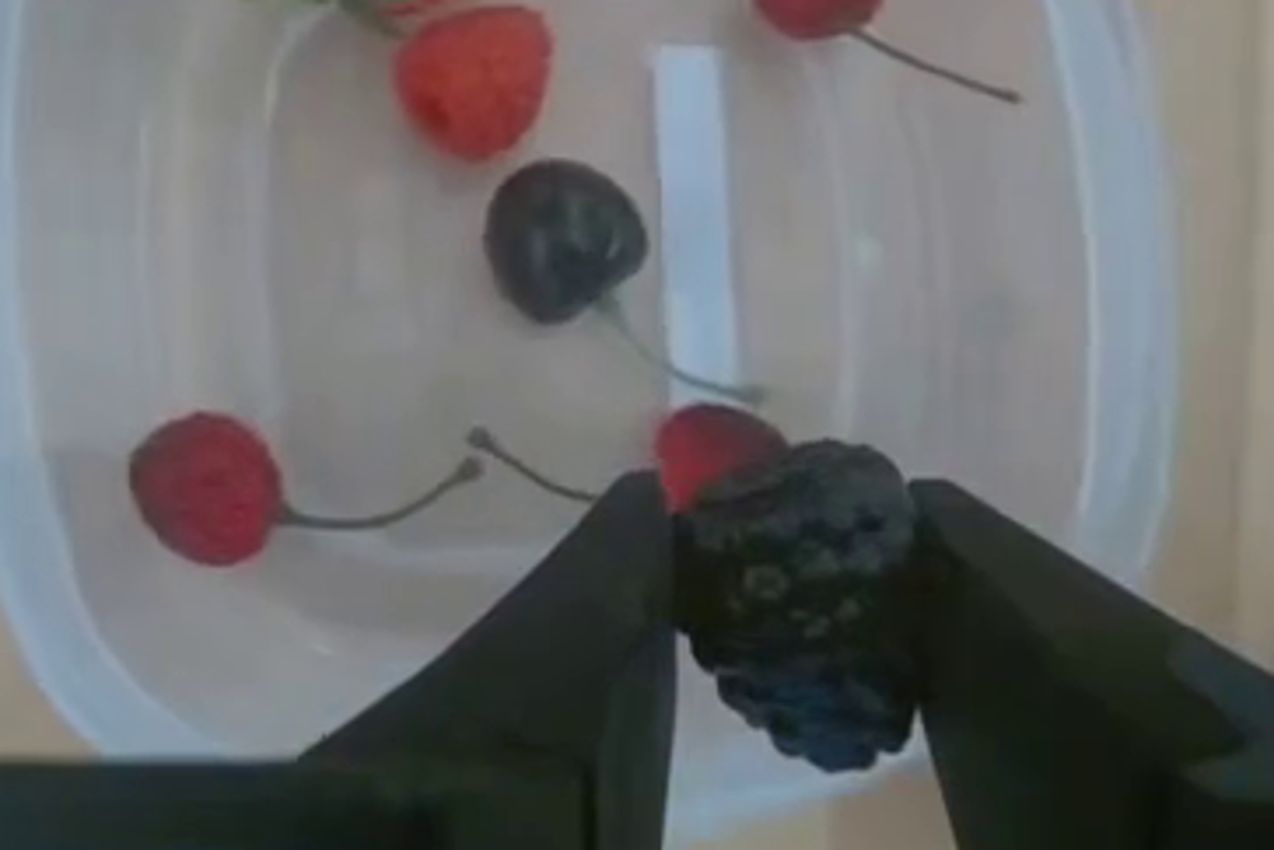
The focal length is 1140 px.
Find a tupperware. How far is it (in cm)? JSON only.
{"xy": [383, 466], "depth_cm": 18.9}
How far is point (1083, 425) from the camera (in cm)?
21.8
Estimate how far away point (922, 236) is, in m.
0.21
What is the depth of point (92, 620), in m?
0.18
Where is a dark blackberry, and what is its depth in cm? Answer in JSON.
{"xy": [806, 603], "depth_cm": 9.0}
